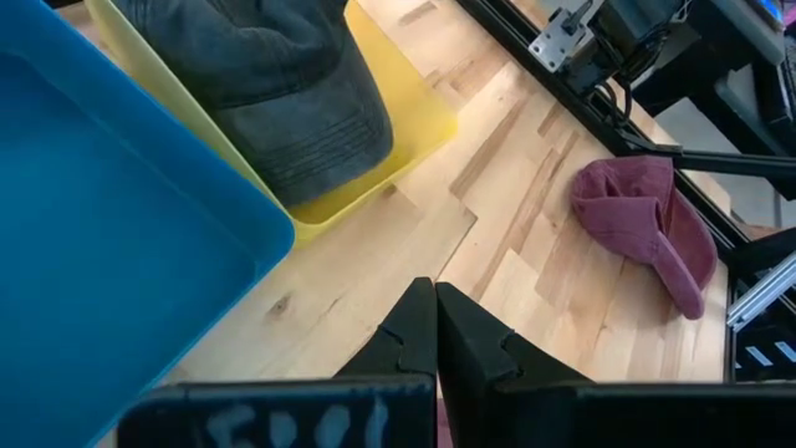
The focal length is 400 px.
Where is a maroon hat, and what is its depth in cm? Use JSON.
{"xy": [637, 215], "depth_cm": 43.5}
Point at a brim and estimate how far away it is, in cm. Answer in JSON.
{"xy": [311, 136], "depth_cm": 31.0}
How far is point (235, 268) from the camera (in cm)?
31.1
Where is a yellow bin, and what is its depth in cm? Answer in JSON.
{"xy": [314, 213], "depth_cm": 35.0}
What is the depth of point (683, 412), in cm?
3.7
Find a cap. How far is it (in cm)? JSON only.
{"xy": [264, 56], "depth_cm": 29.0}
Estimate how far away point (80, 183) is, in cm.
28.8
